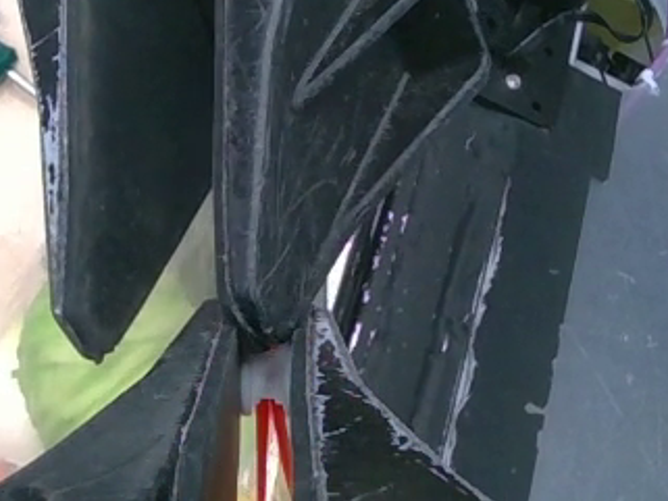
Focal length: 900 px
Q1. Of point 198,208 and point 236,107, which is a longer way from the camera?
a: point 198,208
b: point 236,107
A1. a

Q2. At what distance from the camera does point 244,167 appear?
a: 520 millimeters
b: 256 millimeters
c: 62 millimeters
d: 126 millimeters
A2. d

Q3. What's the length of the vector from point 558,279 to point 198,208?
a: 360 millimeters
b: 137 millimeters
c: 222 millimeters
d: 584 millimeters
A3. a

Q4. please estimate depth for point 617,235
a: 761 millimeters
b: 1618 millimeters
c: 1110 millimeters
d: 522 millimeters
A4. d

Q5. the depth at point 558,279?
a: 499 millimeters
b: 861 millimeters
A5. a

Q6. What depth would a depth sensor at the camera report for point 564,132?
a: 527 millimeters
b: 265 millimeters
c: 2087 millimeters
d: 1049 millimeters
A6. a

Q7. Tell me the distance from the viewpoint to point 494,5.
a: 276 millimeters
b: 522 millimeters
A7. b

